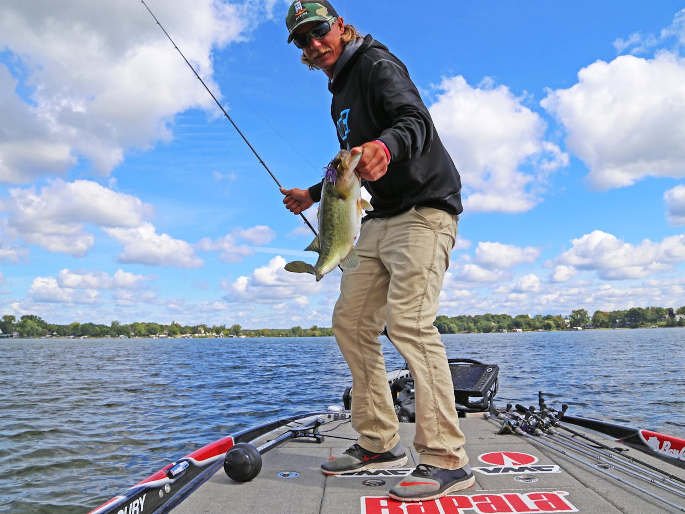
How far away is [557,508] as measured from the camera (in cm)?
255

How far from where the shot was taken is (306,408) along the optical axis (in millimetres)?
11628

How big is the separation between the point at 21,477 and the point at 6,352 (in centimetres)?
5974

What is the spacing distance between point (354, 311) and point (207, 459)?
4.86 ft

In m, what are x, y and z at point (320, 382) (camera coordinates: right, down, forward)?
(-0.82, 4.65, 18.39)

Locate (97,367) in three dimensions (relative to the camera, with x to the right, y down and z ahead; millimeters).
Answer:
(-13929, 6314, 27916)

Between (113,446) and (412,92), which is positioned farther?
(113,446)

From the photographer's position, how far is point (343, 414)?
17.5 ft

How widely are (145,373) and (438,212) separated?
2379 cm

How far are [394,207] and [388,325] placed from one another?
0.76m

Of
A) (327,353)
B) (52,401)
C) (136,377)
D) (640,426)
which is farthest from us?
(327,353)

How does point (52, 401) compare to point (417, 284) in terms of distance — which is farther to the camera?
point (52, 401)

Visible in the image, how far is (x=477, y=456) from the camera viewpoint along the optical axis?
11.8ft

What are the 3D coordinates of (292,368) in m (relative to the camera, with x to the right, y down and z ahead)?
(-2.76, 6.17, 27.49)

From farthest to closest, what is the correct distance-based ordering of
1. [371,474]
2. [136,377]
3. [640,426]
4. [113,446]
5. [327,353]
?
[327,353], [136,377], [640,426], [113,446], [371,474]

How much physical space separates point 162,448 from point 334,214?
6933mm

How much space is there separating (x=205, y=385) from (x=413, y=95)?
17253 millimetres

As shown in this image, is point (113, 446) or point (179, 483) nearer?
point (179, 483)

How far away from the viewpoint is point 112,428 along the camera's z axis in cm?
955

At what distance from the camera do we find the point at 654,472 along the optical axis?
10.7 ft

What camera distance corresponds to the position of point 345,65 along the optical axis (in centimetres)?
326

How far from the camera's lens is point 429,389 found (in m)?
2.91

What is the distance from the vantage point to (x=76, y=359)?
39126mm
